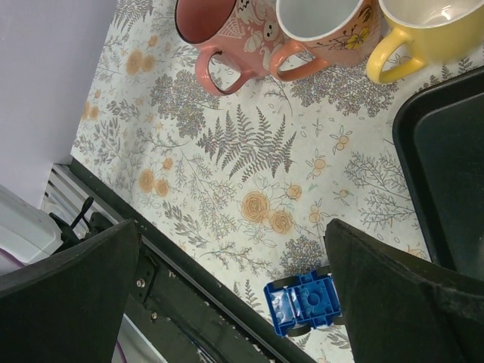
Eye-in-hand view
Prompt: With view-space z negative in front of the camera, would the mug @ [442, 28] or the blue toy car have a z of smaller magnitude? Answer the blue toy car or the mug.
Response: the mug

Prompt: Is it false that the blue toy car is closer to the camera than the mug?
Response: yes

Prompt: Suppose you tipped the photo onto its side so its top edge faced right. Which of the blue toy car or the mug would sit nearer the right edge?
Response: the mug

Prompt: If the blue toy car tows the mug behind it, which way is the pair heading in the image, right or left?
Response: left

Prompt: If the wrist camera were remounted upside down, on which side of the mug would the gripper show up in its photos, right or left?
Response: right

Prompt: Turn the image a quarter turn counterclockwise. Which of the mug or the blue toy car would then be further left?
Response: the mug

